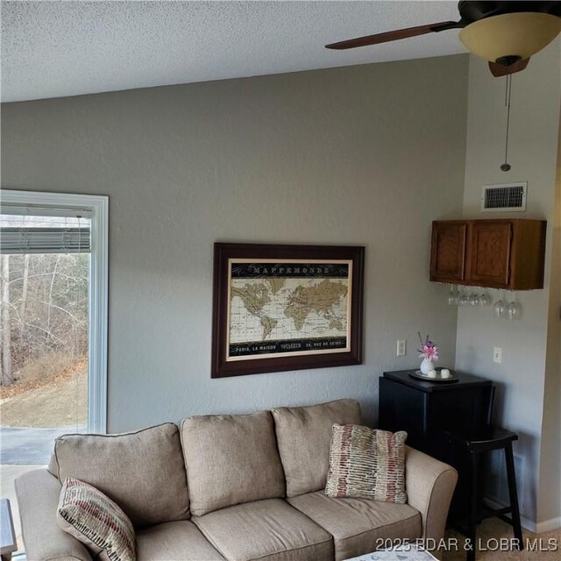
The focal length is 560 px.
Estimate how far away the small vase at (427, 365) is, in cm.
369.7
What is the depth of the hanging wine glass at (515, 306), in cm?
369.1
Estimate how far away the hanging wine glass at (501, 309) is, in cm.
373.0
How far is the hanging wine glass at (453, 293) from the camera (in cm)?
402.7
